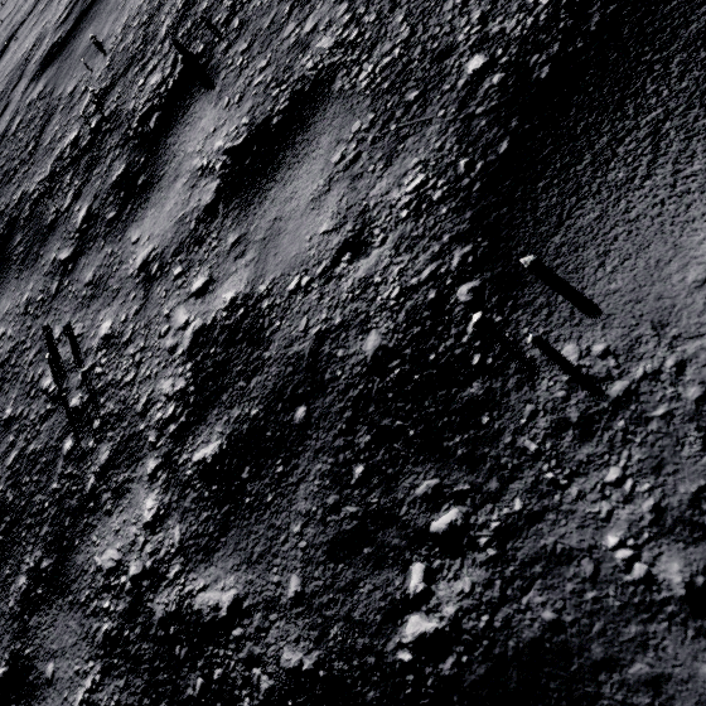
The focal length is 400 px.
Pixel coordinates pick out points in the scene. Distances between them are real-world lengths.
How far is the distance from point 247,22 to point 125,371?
1.82m

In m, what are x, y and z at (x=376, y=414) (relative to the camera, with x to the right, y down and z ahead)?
(0.06, 0.16, 1.01)

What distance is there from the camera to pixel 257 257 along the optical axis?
4.83 ft

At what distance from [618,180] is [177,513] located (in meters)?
1.50

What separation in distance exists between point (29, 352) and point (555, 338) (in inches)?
107

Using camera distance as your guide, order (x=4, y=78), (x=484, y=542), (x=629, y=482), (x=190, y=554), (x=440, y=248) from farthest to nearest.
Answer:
(x=4, y=78)
(x=190, y=554)
(x=440, y=248)
(x=484, y=542)
(x=629, y=482)

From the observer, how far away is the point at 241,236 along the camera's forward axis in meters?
1.57

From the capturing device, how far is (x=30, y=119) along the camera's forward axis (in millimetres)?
3951

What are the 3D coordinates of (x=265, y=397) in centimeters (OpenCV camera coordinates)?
(-26, 14, 124)

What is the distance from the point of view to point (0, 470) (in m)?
2.11

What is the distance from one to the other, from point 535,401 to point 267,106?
5.38 ft

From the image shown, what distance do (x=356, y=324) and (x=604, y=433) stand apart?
2.14 ft

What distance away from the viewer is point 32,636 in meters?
1.54

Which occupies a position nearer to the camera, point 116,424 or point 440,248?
point 440,248

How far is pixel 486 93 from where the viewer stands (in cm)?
113

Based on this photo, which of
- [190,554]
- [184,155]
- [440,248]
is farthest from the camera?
[184,155]

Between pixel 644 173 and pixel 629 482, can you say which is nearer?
pixel 629 482

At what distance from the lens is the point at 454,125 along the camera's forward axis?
45.4 inches

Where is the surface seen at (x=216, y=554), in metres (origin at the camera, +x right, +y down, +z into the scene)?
(-0.39, 0.58, 1.16)

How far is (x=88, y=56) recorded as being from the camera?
11.7 ft

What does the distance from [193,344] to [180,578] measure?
774 mm

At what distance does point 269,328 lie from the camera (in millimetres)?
1325

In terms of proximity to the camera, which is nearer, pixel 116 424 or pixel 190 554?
pixel 190 554
